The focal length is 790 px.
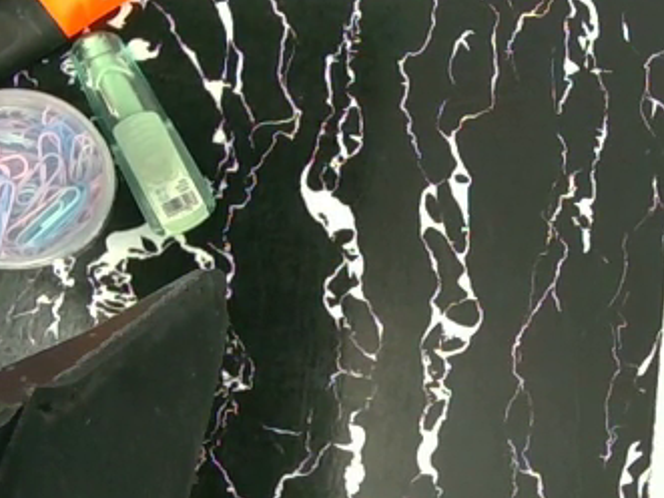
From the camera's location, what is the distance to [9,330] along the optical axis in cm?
32.3

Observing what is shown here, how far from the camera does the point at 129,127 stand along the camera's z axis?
31.8 cm

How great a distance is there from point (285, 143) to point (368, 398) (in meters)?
0.117

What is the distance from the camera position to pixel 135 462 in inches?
4.58

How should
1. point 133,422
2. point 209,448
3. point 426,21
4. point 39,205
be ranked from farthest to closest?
point 426,21 > point 209,448 > point 39,205 > point 133,422

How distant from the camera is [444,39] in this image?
14.20 inches

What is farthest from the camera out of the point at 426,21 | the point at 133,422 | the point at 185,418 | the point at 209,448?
the point at 426,21

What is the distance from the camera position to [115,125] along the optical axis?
31.9 cm

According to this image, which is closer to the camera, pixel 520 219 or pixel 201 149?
pixel 201 149

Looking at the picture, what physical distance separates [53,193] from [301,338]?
0.117 m

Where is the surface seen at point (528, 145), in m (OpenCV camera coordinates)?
(0.095, -0.050, 0.369)

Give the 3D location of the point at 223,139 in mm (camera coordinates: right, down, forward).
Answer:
(-45, -47, 340)

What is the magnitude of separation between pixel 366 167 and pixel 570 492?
0.602 feet

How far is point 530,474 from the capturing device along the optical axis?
1.207 feet

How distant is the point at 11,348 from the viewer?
1.059 ft

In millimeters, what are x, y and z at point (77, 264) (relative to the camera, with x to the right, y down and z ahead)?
(-99, 5, 327)

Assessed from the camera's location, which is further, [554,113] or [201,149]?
[554,113]

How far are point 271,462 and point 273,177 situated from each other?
0.392ft

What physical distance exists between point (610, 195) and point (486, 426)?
128mm

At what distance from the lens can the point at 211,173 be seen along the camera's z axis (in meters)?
0.338

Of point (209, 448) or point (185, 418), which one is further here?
point (209, 448)

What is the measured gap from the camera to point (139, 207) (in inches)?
13.03
